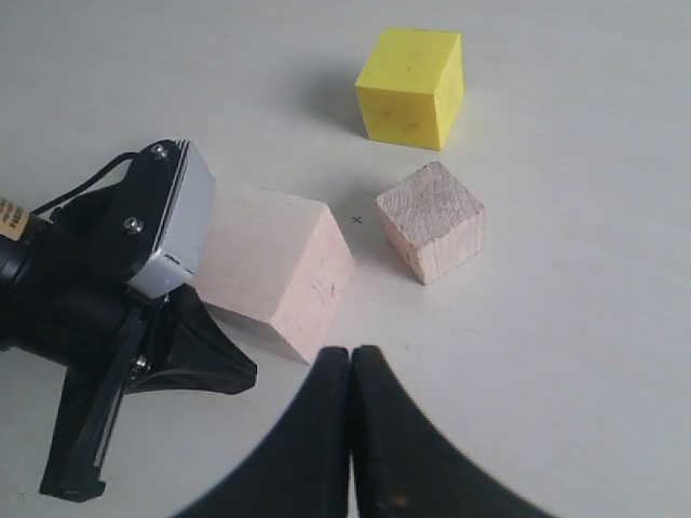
Prompt: If a reach ended at the medium wooden cube at 433,218 instead of the large pale wooden cube at 276,263, which way must the arm go to fix it, left or right? Answer in JSON.
Response: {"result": "left"}

Prompt: To stop the yellow cube at 408,85 from being pushed sideways into the large pale wooden cube at 276,263, which side of the yellow cube at 408,85 should a stopper go on, left or right, as the camera sees it? Answer in JSON.
Response: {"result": "left"}

